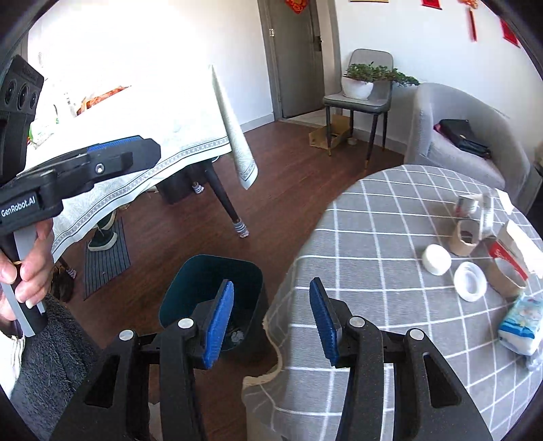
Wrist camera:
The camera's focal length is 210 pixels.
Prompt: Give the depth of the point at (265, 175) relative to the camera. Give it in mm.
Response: About 1306 millimeters.

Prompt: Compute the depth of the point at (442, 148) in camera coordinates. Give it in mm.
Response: About 673 millimeters.

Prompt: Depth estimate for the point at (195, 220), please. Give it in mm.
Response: About 1071 millimeters.

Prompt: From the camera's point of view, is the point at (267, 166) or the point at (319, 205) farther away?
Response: The point at (267, 166).

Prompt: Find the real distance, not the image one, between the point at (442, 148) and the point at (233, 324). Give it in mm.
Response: About 1154 millimeters.

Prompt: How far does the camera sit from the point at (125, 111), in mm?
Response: About 349 millimeters.

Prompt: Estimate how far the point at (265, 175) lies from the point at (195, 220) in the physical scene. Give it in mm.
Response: About 528 millimeters.

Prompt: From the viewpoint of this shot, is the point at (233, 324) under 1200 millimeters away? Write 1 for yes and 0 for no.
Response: 1

